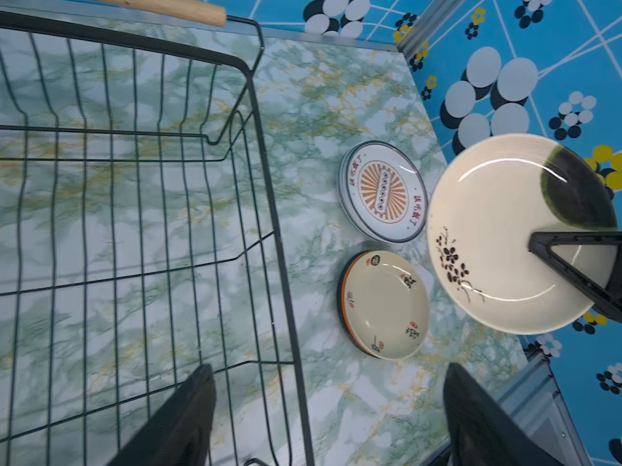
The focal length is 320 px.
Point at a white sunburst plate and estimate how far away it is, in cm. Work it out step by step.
Location: (382, 189)
Opposite edges: (359, 144), (404, 241)
Size in pixels = sqrt((404 - 359)**2 + (241 - 144)**2) = 107 px
Physical size ~ 17.6 cm
Distance = focal length * physical size / size in pixels = 320 * 17.6 / 107 = 52.6 cm
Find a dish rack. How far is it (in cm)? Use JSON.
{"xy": [67, 259], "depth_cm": 35.0}
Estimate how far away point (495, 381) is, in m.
0.588
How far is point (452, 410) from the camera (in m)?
0.080
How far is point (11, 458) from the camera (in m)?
0.287
